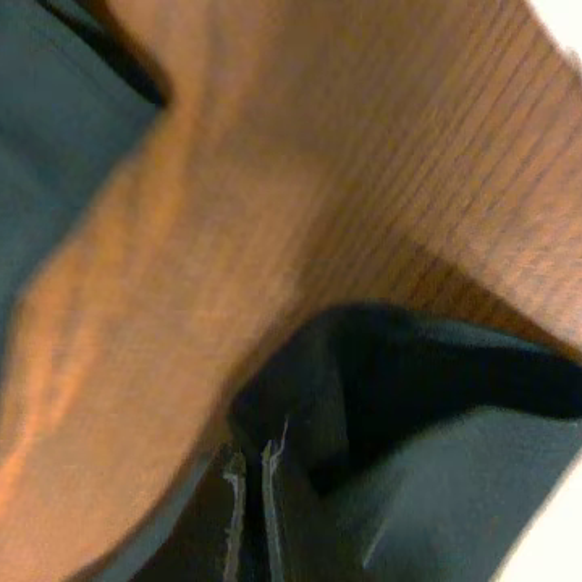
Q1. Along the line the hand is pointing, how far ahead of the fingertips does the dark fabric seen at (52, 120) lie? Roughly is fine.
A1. 14 centimetres from the fingertips.

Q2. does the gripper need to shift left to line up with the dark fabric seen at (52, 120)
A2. yes

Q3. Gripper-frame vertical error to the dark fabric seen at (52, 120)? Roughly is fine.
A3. It's 5 centimetres up in the gripper's frame.

